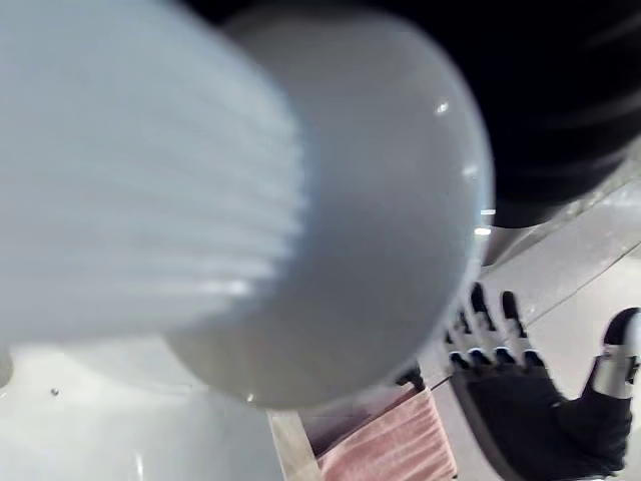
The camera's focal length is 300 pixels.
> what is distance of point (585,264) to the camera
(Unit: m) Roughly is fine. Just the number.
1.00
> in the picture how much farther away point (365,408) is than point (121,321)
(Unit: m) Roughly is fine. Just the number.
0.59
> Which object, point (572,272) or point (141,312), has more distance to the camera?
point (572,272)
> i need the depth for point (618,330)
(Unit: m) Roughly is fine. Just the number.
0.16
